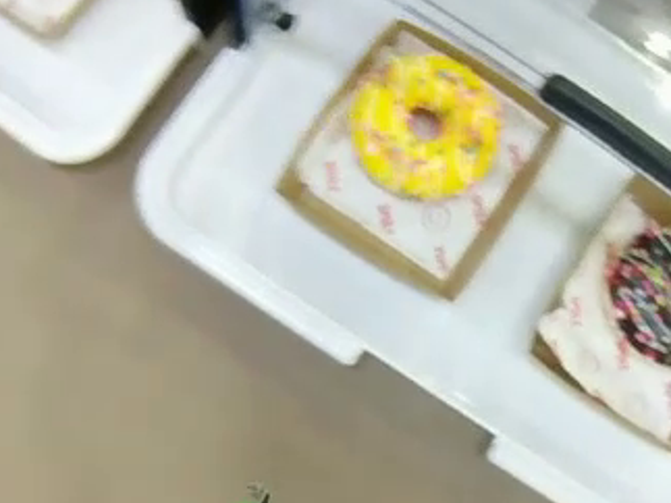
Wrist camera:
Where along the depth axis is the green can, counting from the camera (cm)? no green can in view
